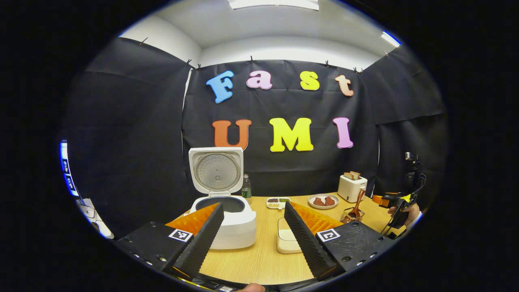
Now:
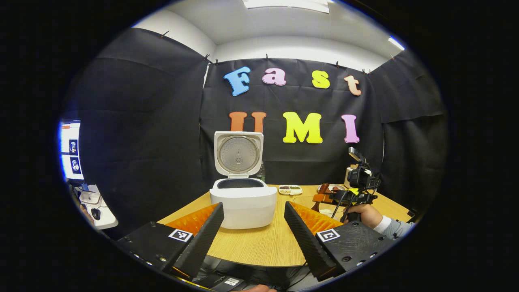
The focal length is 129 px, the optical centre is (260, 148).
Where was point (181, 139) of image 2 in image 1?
[164, 152]
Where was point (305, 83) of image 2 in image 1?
[293, 86]
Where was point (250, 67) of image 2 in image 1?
[233, 71]
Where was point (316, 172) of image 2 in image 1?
[308, 181]
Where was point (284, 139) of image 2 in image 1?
[272, 148]
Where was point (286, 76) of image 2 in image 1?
[271, 79]
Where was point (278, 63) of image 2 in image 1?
[264, 65]
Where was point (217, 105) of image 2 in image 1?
[199, 114]
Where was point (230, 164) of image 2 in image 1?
[210, 182]
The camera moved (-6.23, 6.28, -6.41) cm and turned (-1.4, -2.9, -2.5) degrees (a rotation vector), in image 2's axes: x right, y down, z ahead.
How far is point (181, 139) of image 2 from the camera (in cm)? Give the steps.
Same point in image 1: (164, 152)
Lens distortion: too large to triangulate
Estimated depth ≈ 87.9 cm
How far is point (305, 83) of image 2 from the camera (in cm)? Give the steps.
Same point in image 1: (293, 86)
Lens distortion: too large to triangulate
Estimated depth ≈ 101.9 cm
